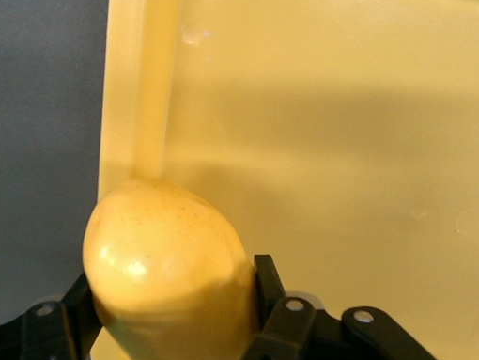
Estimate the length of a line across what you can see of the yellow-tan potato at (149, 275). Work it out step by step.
True span: about 5.9 cm
Endpoints: (86, 275), (254, 275)
Apparent span = 254 - 86 = 168 px
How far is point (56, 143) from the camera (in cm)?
18.9
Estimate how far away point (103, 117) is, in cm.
15.4
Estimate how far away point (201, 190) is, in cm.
19.1
